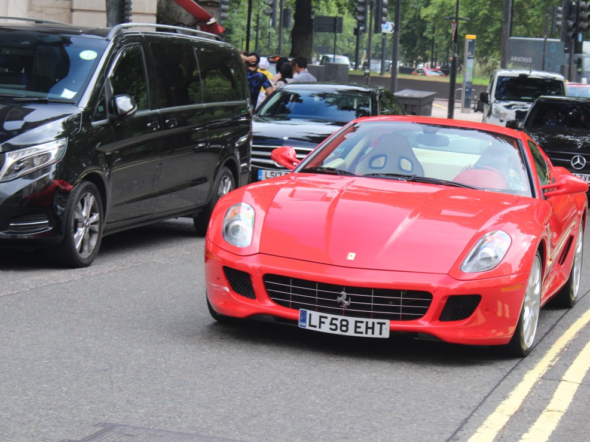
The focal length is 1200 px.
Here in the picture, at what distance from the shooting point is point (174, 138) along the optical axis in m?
10.9

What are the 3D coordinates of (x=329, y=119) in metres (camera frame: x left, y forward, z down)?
(-0.44, 15.30, -1.30)

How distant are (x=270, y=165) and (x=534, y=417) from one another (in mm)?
9605

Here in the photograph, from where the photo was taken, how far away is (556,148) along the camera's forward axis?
16656 mm

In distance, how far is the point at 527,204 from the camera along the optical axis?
24.1ft

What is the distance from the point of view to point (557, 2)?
7200cm

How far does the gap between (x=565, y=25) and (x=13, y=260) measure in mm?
28929

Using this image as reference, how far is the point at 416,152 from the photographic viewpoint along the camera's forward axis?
794cm

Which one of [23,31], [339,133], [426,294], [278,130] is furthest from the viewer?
[278,130]

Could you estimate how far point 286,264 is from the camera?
653 centimetres

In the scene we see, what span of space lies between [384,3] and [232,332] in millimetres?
33788

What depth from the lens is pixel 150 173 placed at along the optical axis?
34.6 ft

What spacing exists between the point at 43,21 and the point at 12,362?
5.61 metres

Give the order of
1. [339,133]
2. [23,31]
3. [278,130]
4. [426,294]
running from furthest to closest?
[278,130] → [23,31] → [339,133] → [426,294]

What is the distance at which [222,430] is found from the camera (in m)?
5.03

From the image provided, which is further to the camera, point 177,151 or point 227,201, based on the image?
point 177,151

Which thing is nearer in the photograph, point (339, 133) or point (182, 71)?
point (339, 133)

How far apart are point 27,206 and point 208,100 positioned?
328 centimetres

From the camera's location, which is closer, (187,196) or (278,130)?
(187,196)

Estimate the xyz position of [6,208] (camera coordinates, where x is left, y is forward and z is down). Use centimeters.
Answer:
(212, 889, -9)

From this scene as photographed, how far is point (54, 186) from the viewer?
9.07 meters

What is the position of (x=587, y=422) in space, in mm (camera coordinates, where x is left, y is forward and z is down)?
(-1337, 5429, 921)

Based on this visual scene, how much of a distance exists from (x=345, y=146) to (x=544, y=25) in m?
70.3
